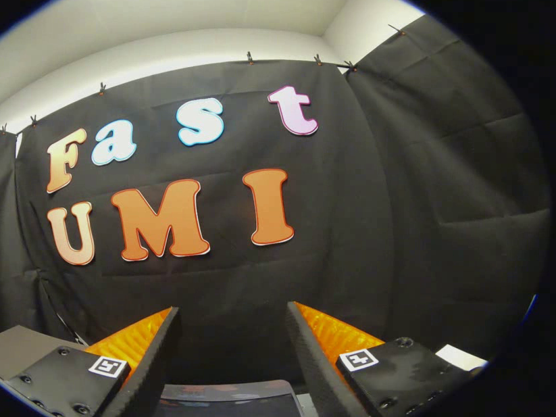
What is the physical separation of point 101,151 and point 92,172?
4.87 inches

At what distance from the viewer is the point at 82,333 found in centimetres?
62.1

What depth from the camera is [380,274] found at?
3.025ft

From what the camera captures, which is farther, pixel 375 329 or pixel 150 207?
pixel 375 329

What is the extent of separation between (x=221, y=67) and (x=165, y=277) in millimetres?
1162

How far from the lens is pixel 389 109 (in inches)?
33.82

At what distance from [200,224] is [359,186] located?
0.691 m

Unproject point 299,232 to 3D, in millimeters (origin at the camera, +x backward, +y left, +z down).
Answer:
(-857, -88, 109)

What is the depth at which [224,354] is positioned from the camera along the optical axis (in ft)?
2.532

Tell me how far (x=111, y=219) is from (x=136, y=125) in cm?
49.8

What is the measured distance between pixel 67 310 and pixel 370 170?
179.3 centimetres

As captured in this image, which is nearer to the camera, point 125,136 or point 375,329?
point 125,136

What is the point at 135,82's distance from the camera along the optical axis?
75.2cm

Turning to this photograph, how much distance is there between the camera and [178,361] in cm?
72.4

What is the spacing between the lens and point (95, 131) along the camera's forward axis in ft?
2.318

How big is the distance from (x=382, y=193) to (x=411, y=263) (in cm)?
39.9

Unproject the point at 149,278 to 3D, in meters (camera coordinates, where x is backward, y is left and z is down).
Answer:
(-0.733, 0.512, 0.334)

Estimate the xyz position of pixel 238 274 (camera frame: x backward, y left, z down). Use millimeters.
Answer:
(-805, 145, 296)

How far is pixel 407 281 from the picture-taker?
84.7 cm

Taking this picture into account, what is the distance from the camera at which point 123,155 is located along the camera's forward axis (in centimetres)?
73.6

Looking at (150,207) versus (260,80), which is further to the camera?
(260,80)
